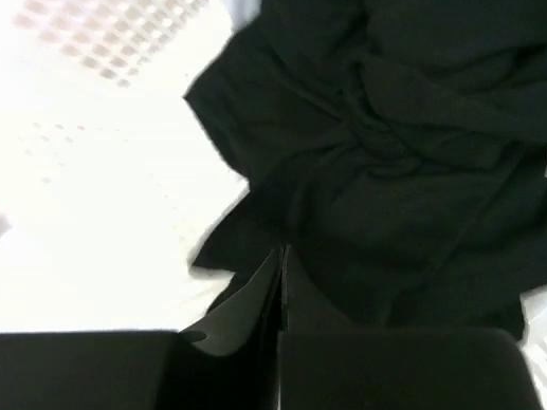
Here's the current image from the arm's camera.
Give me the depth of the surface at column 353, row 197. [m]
The camera sees the surface at column 353, row 197 at a depth of 0.197 m.
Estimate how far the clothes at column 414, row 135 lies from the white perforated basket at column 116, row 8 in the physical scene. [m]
Taking depth into account, the white perforated basket at column 116, row 8 and the clothes at column 414, row 135 are 0.194 m apart.
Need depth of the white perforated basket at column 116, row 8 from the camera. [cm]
From where the picture was taken, the white perforated basket at column 116, row 8 is about 25.3 cm away.
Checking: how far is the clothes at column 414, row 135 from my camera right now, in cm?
Relative to the camera, the clothes at column 414, row 135 sits at a depth of 17.2 cm.
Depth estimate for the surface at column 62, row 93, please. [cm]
The estimated depth of the surface at column 62, row 93 from the camera is 25.8 cm.
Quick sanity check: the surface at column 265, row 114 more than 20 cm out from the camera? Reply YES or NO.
YES.
